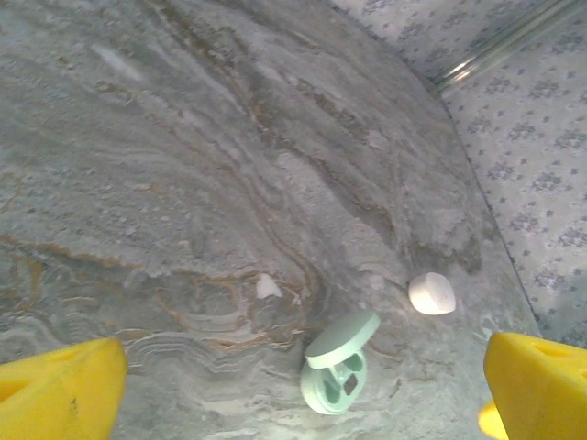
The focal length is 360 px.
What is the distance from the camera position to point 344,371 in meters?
0.243

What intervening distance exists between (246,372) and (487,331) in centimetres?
38.3

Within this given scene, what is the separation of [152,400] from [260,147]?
7.92 inches

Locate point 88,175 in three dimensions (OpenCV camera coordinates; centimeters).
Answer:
(-11.4, -2.5, 19.5)

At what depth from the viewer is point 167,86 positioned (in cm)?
25.8

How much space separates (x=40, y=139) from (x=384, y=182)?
344 mm

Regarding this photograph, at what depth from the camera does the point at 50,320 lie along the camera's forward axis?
0.520 feet

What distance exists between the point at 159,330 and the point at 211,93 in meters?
0.187

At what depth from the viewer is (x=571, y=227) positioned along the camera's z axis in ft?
2.156

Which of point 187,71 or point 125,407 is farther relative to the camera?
point 187,71

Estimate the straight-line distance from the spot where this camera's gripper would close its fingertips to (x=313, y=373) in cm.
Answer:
14.8

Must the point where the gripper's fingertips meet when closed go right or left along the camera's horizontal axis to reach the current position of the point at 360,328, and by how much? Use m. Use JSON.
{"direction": "right", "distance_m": 0.037}

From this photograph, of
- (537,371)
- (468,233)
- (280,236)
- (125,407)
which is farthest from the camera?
(468,233)

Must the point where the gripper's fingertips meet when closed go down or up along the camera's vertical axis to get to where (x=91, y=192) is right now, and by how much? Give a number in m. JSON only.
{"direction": "up", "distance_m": 0.050}

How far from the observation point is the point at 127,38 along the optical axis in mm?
250

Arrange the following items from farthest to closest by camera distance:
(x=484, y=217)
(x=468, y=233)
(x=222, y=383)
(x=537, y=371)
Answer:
(x=484, y=217) → (x=468, y=233) → (x=222, y=383) → (x=537, y=371)

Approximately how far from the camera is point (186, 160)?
244mm

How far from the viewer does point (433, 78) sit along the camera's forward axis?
0.829 m

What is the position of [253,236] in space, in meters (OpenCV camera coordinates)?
(-0.032, 0.011, 0.259)

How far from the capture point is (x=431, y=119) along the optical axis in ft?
2.178

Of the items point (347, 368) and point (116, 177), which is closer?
point (116, 177)

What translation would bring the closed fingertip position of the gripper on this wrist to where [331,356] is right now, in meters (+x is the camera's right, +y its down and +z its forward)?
(0.018, 0.043, 0.114)

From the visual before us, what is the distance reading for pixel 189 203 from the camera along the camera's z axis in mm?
233

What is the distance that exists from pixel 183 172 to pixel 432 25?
0.645 metres

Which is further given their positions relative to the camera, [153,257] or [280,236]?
[280,236]

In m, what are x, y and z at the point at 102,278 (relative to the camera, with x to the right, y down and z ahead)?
(-0.098, 0.029, 0.180)

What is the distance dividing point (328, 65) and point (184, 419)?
41.5cm
